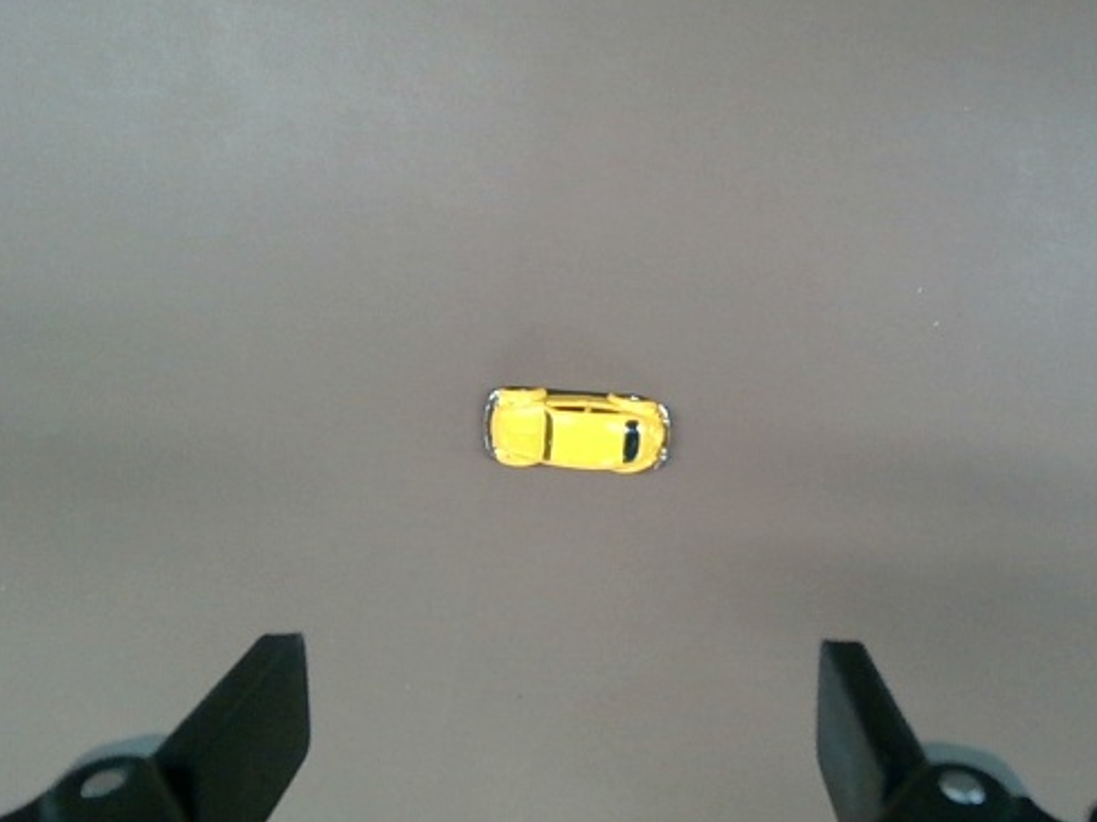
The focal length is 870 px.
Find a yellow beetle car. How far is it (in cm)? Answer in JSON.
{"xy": [578, 432], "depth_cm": 50.6}
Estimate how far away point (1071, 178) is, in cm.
51.9
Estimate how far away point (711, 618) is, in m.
0.555
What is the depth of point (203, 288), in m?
0.533
